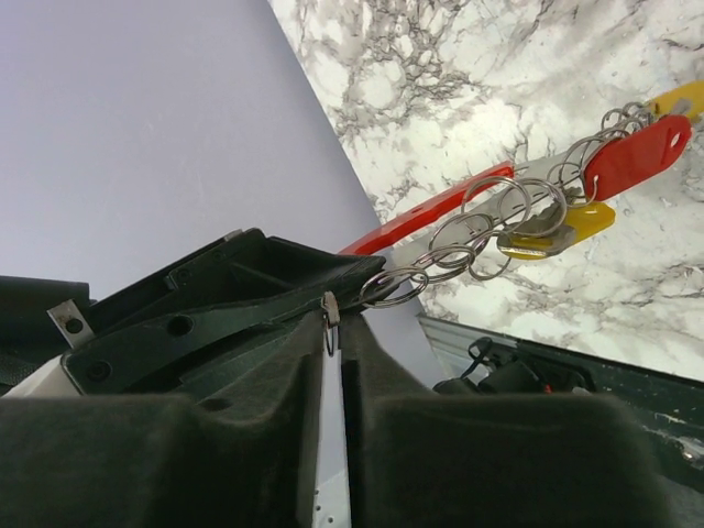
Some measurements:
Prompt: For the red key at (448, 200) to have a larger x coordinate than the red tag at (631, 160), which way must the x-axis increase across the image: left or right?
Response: left

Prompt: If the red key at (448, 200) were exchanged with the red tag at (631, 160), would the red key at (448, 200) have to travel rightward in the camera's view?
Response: yes

